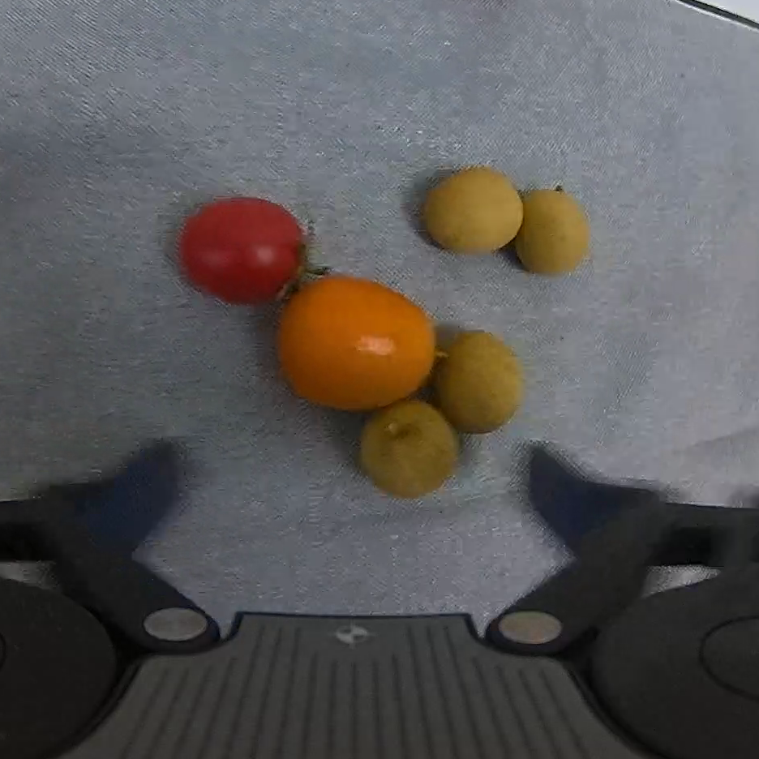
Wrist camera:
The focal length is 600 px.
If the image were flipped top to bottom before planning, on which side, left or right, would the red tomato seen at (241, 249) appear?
Left.
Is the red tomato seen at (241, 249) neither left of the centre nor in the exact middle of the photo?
No.
